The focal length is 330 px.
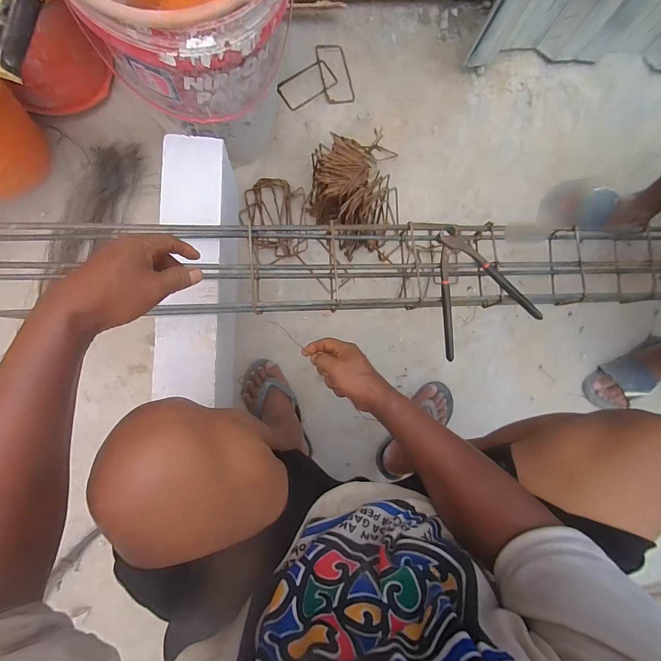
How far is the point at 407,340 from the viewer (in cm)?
83.1

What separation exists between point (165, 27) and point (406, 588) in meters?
0.694

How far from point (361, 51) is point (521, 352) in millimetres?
947

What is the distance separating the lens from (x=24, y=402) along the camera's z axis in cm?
23.0

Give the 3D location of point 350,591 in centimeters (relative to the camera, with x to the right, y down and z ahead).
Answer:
(1.8, 23.5, 29.4)

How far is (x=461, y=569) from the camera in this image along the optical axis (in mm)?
292

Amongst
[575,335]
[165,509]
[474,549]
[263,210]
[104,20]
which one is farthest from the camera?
[575,335]

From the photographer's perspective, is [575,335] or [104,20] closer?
[104,20]

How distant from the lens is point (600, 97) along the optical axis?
1.028 metres

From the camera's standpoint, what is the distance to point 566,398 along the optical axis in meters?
0.888

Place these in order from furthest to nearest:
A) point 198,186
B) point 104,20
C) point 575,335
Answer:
point 575,335
point 198,186
point 104,20

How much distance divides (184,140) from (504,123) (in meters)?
0.901

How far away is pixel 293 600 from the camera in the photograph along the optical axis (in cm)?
27.6

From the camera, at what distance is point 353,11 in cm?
91.1

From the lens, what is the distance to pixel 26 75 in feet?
2.205

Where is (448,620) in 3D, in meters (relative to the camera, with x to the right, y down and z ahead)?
(0.085, 0.208, 0.234)

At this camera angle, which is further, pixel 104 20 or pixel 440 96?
pixel 440 96

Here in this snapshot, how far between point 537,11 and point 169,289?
1217 mm

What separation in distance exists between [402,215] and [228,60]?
1.733 ft

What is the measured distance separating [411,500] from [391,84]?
1.057 meters

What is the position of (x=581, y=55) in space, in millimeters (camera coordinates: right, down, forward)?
(790, -864, 1023)

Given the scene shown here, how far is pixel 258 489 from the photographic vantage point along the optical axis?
331 mm

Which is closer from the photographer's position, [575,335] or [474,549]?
[474,549]
